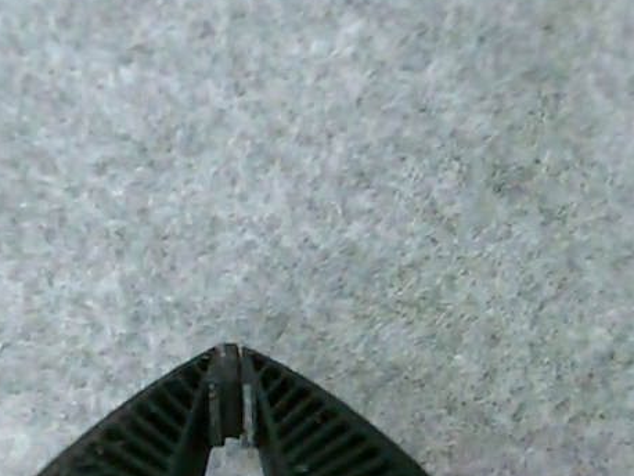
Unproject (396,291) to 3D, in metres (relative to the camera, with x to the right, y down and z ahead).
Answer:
(0.017, 0.011, 0.136)

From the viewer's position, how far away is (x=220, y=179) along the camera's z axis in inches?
4.88

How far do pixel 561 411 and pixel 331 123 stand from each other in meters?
0.085

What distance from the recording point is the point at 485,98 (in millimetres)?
135

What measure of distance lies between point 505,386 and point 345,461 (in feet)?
0.213

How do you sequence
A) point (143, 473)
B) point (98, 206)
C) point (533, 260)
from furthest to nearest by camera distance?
point (533, 260) > point (98, 206) > point (143, 473)

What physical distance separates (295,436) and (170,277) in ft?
0.143

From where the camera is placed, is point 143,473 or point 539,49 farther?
point 539,49

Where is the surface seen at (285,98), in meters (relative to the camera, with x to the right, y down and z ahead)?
(-0.006, -0.027, 0.125)

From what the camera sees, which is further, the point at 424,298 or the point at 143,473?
the point at 424,298

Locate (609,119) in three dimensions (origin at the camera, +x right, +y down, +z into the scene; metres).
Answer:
(0.062, -0.025, 0.141)

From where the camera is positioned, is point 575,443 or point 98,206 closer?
point 98,206

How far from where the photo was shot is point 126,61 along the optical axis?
0.117 m

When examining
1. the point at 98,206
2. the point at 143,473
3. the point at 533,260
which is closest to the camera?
the point at 143,473

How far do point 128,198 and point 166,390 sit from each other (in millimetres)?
38

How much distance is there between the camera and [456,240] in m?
0.138

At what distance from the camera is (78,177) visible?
117 millimetres

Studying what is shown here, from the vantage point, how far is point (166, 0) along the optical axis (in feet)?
0.386

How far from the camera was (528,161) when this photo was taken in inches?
5.47

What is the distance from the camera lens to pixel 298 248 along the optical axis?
0.424 feet

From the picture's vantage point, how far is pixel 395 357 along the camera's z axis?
0.451ft

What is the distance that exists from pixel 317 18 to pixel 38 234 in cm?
6.8
